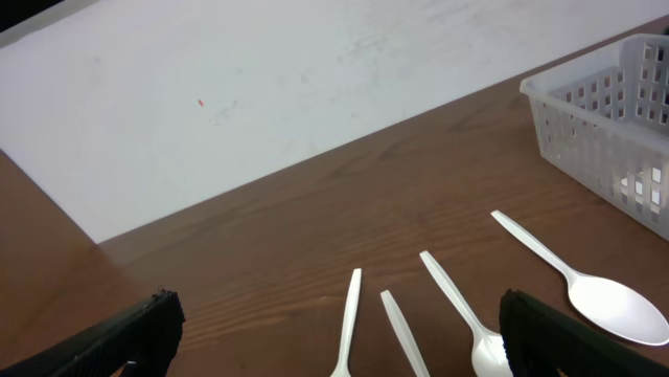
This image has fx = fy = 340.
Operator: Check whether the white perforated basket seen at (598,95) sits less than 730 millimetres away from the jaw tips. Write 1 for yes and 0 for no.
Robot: 1
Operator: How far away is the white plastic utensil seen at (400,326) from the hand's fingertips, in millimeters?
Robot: Approximately 201 millimetres.
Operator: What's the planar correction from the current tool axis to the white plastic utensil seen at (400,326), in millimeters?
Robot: Right by 52 millimetres; down by 148 millimetres.
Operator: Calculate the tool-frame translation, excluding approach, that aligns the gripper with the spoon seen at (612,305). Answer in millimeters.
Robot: Right by 180 millimetres; down by 92 millimetres.
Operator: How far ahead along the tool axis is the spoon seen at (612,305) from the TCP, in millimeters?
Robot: Approximately 93 millimetres.
